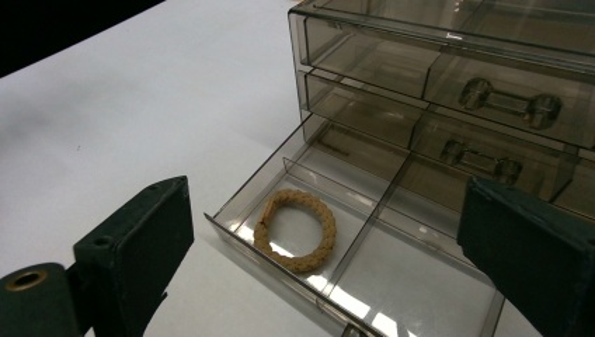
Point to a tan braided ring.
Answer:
(296, 229)

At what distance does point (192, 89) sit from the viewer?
320 mm

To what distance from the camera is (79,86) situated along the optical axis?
35.4cm

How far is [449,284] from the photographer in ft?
0.536

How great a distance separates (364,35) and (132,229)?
137 millimetres

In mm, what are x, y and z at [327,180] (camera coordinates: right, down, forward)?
(22, 9, 219)

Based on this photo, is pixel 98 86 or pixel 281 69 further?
pixel 98 86

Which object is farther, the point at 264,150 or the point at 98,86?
the point at 98,86

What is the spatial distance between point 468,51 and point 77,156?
30.6cm

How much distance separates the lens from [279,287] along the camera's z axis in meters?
0.174

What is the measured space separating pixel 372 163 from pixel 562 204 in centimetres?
10.8

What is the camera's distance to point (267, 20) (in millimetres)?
407

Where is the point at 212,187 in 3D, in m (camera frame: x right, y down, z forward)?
(-0.063, 0.014, 0.228)

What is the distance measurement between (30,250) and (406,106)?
265 mm

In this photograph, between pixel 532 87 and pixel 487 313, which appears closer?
pixel 532 87

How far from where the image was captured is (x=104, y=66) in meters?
0.378

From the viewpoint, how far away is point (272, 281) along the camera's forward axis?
176mm

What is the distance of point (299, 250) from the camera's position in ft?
0.612
